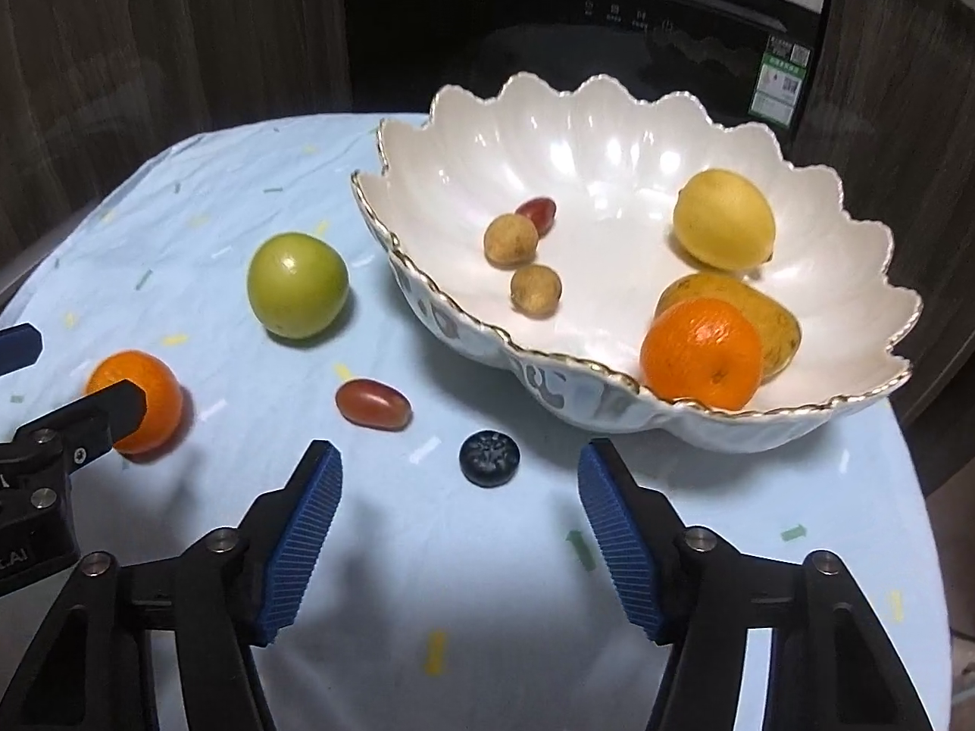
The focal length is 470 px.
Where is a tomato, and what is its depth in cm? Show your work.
Position in the image: (372, 402)
Endpoints: (335, 396), (412, 412)
Size in pixels = √((412 - 335)² + (412 - 396)²) = 79 px
Actual size ≈ 3.2 cm
Depth = focal length × actual size / size in pixels = 470 × 3.2 / 79 = 19.0 cm
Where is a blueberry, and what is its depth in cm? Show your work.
Position in the image: (489, 457)
Endpoints: (459, 459), (520, 459)
Size in pixels = 520 - 459 = 61 px
Actual size ≈ 2.2 cm
Depth = focal length × actual size / size in pixels = 470 × 2.2 / 61 = 17.0 cm
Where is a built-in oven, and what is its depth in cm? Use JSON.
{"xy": [589, 6], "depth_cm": 38.4}
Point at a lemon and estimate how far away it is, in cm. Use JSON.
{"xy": [723, 217], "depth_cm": 21.3}
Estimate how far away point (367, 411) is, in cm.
17.8
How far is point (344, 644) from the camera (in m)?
0.122
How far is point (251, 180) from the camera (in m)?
0.322
